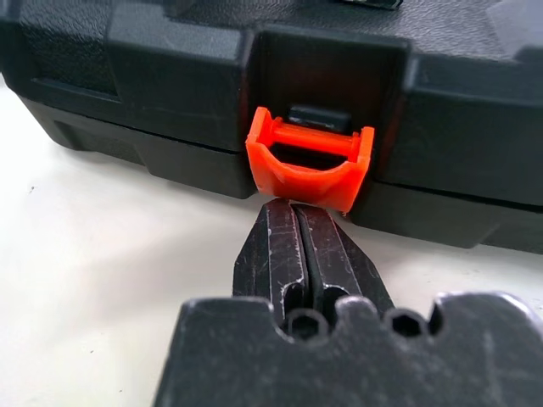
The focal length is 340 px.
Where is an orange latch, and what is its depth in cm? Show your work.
Pixel: (331, 188)
Edges: (247, 149), (366, 171)
Apparent size = √((366 − 247)² + (171 − 149)²) = 121 px
Actual size ≈ 2.8 cm
Depth = focal length × actual size / apparent size = 340 × 2.8 / 121 = 7.9 cm
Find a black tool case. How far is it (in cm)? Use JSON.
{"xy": [153, 84], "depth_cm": 8.4}
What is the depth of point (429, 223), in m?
0.10
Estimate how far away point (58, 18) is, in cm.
8.6
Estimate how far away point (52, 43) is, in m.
0.09
